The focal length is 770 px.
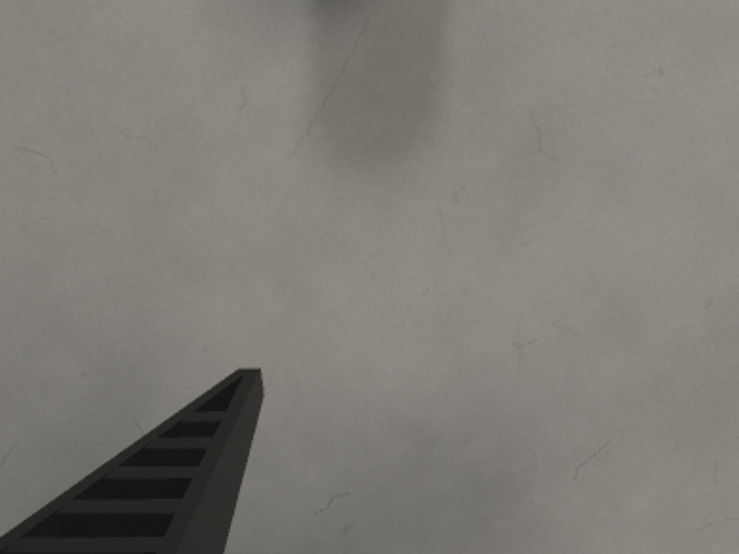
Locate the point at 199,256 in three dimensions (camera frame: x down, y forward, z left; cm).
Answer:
(-0.4, 15.7, 3.4)

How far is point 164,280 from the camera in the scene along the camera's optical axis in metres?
0.16

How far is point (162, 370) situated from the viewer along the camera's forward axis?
0.556 ft

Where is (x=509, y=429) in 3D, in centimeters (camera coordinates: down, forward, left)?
(3.3, 17.0, -3.1)

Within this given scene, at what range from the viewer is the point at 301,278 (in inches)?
6.19

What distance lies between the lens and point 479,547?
18.6cm

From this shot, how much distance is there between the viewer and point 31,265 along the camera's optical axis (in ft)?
0.53

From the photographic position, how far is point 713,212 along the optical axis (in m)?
0.14

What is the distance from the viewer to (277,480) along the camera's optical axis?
0.593ft

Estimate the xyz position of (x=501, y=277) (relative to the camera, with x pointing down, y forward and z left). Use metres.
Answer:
(0.000, 0.154, -0.027)

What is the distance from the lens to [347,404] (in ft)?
0.56

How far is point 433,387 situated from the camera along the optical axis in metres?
0.17
